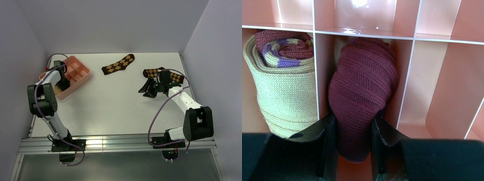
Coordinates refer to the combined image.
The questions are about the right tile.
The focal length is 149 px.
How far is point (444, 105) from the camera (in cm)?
15.7
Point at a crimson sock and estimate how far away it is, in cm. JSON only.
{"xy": [363, 91], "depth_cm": 10.4}
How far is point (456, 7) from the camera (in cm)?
13.5
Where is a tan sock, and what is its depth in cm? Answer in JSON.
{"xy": [284, 91], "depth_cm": 10.0}
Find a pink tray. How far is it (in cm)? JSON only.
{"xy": [438, 79], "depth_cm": 16.5}
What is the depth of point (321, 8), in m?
0.095
